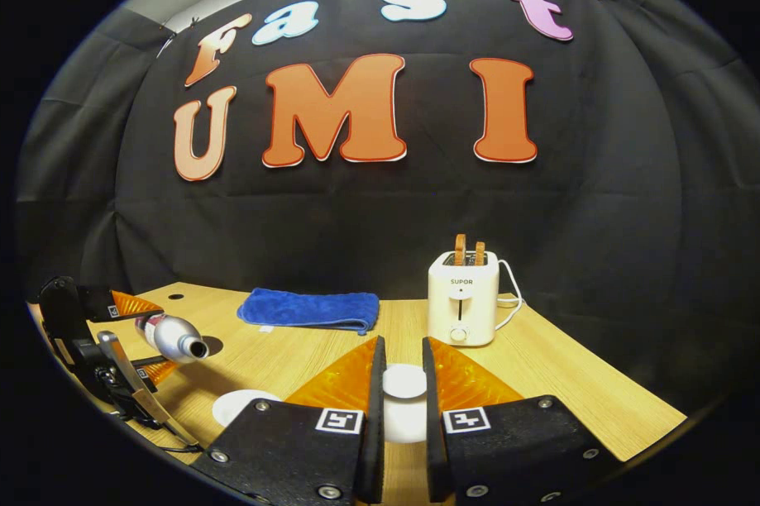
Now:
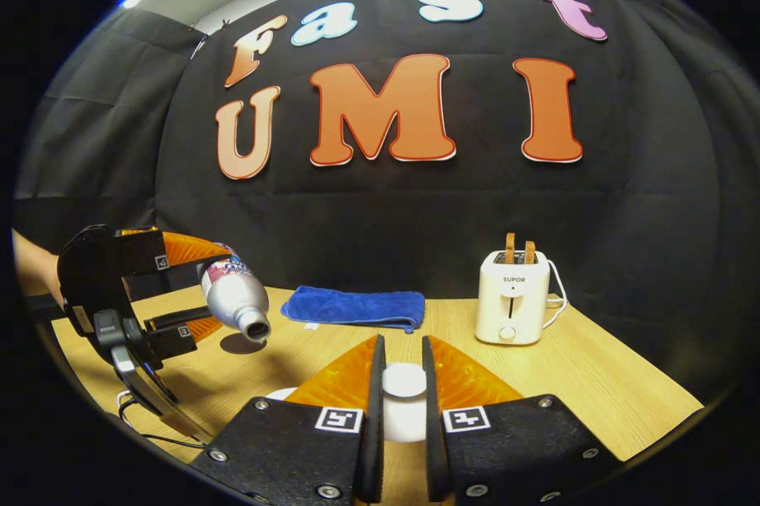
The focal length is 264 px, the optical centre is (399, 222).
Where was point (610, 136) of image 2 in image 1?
[567, 137]
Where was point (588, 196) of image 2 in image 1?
[542, 196]
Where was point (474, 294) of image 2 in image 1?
[425, 296]
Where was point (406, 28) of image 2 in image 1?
[365, 27]
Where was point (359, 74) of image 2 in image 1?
[313, 74]
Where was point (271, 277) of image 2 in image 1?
[227, 279]
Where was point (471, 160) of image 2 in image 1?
[422, 161]
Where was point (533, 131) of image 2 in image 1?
[486, 132]
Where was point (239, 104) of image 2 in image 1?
[196, 104]
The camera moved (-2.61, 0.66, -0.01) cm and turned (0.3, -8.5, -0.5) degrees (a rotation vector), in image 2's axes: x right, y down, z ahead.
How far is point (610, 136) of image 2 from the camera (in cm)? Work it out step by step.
In image 1: (567, 137)
Lens distortion: too large to triangulate
Depth by eye ≈ 45.6 cm
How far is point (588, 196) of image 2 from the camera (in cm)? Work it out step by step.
In image 1: (542, 196)
Lens distortion: too large to triangulate
Depth by eye ≈ 51.0 cm
